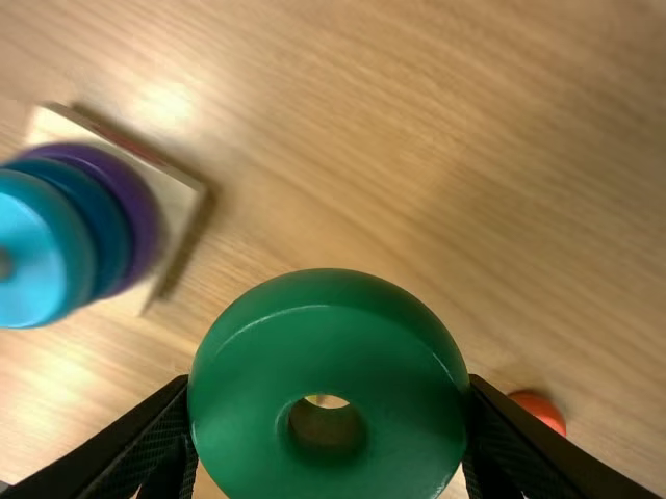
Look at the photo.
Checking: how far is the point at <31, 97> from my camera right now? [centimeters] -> I'd say 20.6 cm.
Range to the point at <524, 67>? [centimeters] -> Approximately 18.6 cm.
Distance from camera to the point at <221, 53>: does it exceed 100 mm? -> Yes.
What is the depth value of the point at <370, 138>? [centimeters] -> Approximately 20.2 cm.
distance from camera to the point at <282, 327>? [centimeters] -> Maybe 7.8 cm.
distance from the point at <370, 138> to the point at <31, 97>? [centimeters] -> Roughly 17.6 cm in a straight line.
